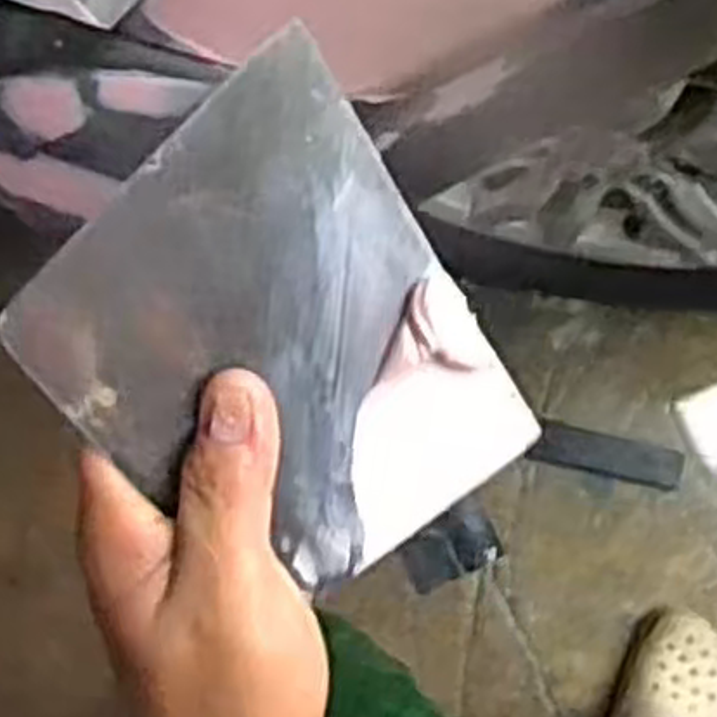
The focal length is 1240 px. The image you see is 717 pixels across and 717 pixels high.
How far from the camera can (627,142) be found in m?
1.22

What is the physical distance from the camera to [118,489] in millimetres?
302

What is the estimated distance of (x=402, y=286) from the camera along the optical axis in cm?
32.4

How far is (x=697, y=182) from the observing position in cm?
124.5

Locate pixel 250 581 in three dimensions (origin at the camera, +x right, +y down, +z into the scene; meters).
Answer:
(-0.027, 0.055, 0.301)

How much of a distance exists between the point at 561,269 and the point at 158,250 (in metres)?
1.24

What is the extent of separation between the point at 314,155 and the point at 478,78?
369mm

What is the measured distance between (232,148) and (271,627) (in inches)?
4.64

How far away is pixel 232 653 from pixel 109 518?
0.04 meters

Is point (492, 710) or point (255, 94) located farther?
point (492, 710)

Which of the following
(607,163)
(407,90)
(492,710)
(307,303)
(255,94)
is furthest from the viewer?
(492,710)

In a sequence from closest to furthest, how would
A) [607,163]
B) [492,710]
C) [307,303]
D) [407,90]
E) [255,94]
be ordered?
[255,94]
[307,303]
[407,90]
[607,163]
[492,710]

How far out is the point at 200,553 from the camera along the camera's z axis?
299 mm

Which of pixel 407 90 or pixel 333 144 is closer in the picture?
pixel 333 144

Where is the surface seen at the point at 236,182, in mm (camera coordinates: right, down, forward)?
(-29, -41, 291)

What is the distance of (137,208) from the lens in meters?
0.28

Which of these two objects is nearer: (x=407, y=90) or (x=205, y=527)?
(x=205, y=527)

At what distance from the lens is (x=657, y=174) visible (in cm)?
121.6

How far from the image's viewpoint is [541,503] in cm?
150.3

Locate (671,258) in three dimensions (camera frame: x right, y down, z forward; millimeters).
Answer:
(335, -105, 1371)

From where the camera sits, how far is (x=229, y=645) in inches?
11.71

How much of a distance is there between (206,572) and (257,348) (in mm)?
57

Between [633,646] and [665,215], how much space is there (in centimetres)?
51.2
